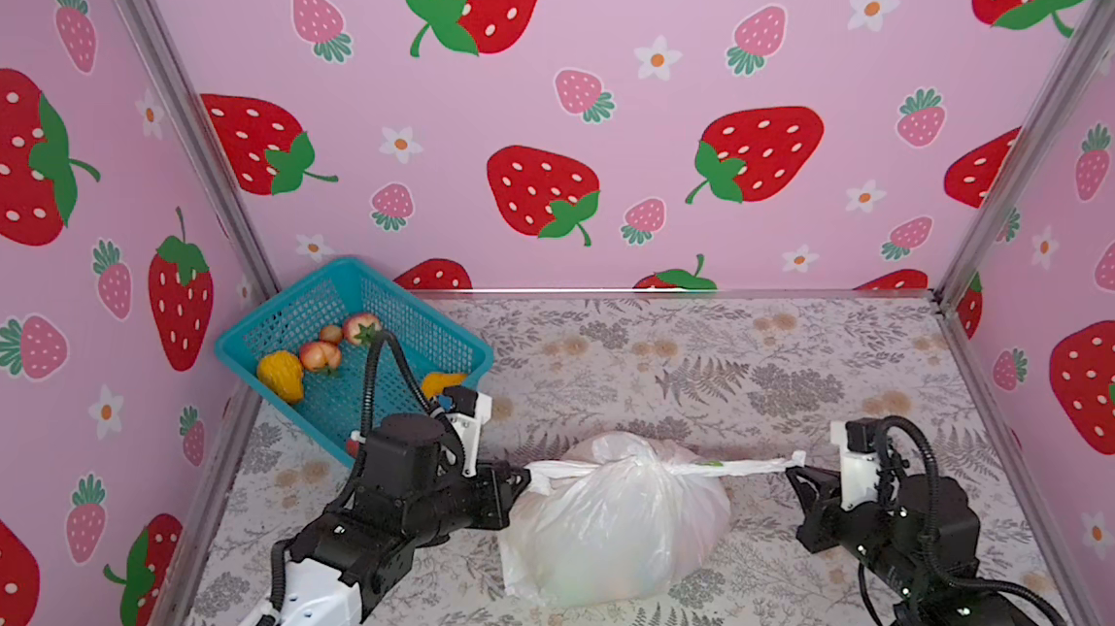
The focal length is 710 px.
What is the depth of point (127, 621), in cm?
87.8
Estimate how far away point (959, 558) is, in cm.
62.1
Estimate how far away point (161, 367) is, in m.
0.969
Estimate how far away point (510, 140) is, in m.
1.056
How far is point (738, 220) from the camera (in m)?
1.162
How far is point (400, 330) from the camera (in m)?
1.127
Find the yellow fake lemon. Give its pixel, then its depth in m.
(283, 371), 1.067 m
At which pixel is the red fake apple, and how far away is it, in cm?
(327, 358), 109.7 cm
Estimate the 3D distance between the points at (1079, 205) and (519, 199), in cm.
79.2
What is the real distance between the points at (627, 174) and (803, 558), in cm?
61.6
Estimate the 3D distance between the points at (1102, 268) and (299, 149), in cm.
111.7
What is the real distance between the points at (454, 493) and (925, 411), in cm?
76.2
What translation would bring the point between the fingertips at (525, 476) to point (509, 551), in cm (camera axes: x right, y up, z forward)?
-2.3, -9.7, 4.0
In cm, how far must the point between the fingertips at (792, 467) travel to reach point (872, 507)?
12.0
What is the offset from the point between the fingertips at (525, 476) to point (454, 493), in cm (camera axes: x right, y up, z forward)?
-6.2, 0.1, -11.5
